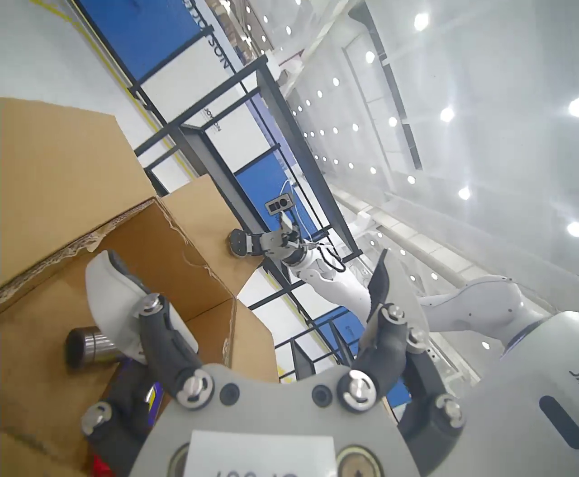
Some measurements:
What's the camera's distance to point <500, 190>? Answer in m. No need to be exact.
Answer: 3.86 m from the camera.
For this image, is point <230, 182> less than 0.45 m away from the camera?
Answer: Nope
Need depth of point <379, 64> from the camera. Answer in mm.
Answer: Depth: 4302 mm.
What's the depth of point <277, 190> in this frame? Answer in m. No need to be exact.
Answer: Maybe 2.94 m.
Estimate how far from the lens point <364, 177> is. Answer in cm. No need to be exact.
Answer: Looks like 640 cm.
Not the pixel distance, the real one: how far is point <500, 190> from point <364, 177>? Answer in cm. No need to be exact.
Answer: About 318 cm.
